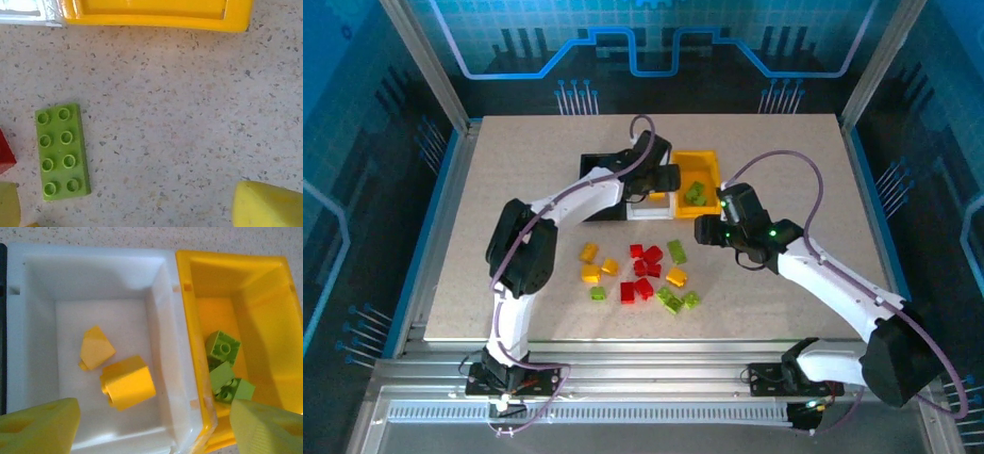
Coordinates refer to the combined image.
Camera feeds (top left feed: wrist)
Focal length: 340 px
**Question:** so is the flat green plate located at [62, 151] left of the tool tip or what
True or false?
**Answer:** true

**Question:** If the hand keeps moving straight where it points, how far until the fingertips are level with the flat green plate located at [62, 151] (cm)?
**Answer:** 11.7 cm

